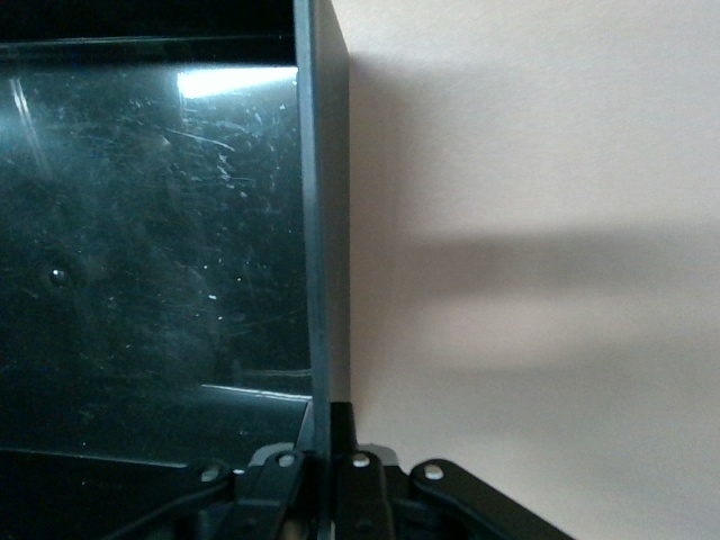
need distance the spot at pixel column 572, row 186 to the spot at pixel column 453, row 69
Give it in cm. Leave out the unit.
7.4
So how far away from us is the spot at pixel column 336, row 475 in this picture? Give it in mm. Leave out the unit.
113
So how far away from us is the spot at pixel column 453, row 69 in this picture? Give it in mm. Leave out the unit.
192
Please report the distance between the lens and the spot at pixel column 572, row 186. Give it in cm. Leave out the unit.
19.2
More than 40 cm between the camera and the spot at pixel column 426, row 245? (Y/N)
N
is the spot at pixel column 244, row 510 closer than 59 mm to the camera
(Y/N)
N
